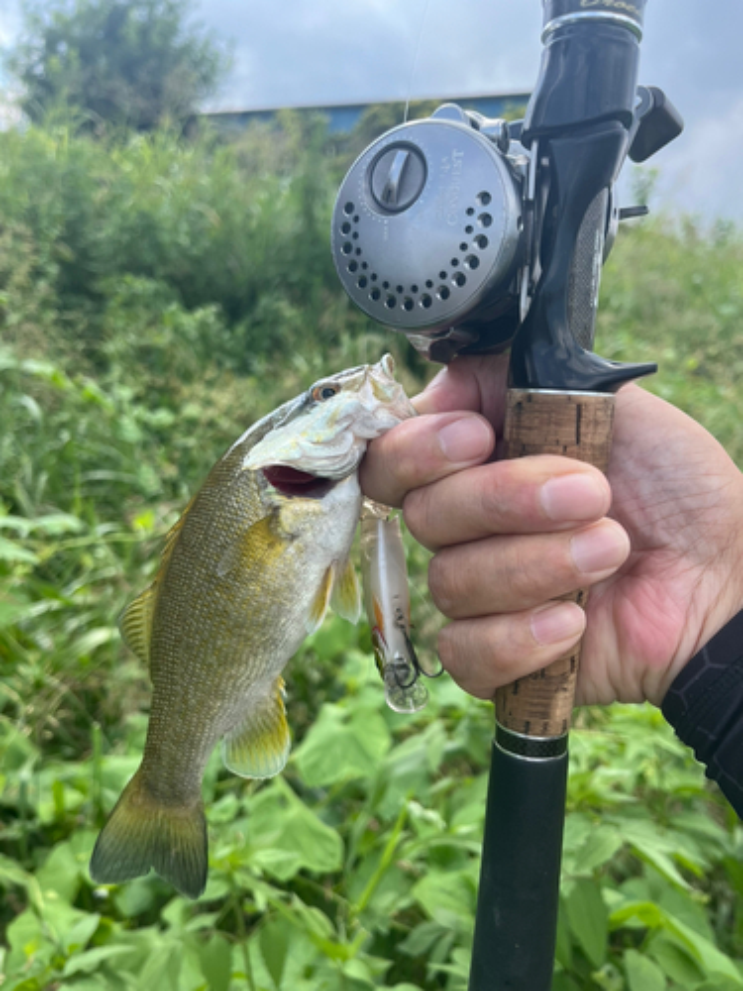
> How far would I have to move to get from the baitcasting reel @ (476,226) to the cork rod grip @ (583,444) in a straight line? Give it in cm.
6.6 centimeters
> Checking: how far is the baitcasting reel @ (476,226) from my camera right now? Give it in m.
0.232 meters
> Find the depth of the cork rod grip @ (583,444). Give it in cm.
24.6 centimeters
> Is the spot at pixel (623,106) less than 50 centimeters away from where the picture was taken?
Yep
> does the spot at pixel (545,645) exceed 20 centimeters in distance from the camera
Yep
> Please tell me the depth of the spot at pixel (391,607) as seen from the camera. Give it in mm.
273 millimeters
